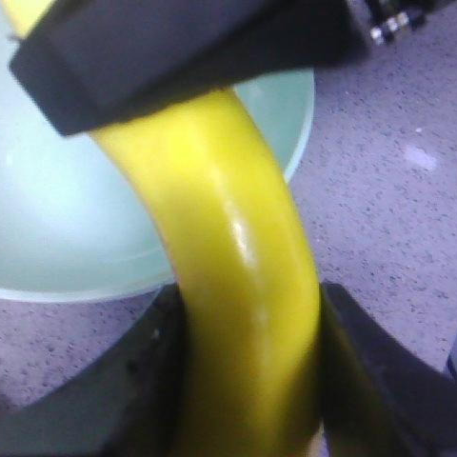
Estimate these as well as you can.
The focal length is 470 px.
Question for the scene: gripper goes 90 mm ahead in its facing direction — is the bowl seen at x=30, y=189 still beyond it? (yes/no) yes
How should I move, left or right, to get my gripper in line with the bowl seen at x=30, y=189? left
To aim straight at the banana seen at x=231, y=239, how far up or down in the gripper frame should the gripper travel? up 34 mm
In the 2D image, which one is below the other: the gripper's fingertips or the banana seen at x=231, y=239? the gripper's fingertips
